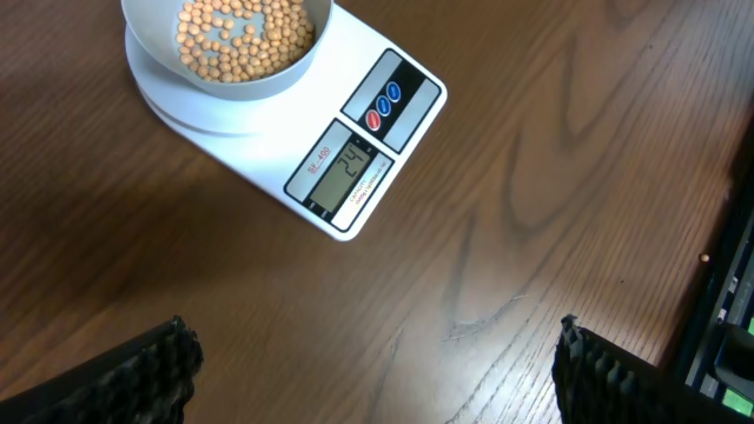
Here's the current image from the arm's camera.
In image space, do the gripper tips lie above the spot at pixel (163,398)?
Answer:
yes
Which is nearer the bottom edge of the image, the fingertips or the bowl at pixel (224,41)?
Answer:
the fingertips
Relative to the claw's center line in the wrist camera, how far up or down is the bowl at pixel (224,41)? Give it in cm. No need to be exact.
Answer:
up: 6 cm
